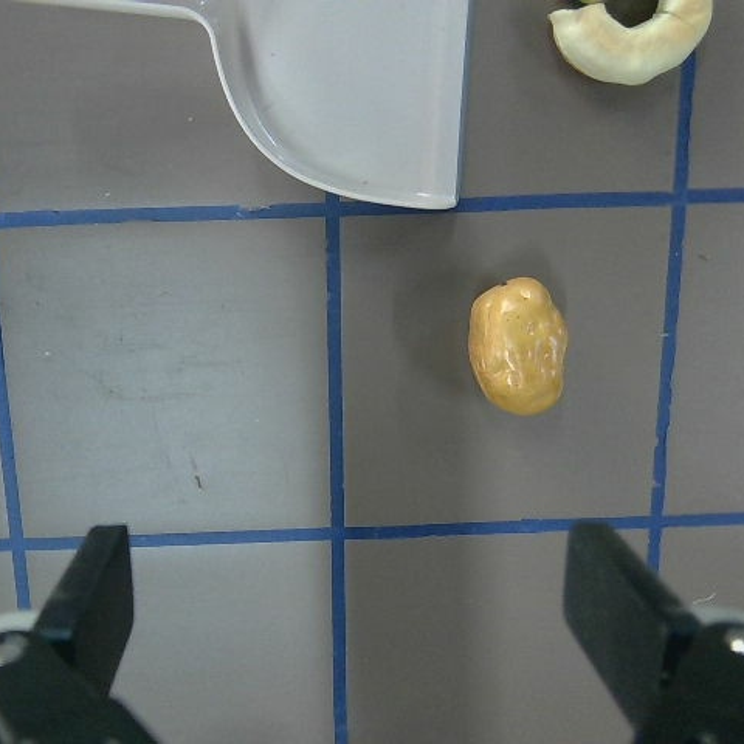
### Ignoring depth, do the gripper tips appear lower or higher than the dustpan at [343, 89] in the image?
lower

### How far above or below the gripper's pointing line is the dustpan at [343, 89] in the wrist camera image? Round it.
up 15 centimeters

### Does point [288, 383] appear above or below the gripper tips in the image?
above

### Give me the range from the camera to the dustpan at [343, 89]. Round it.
about 48 centimeters

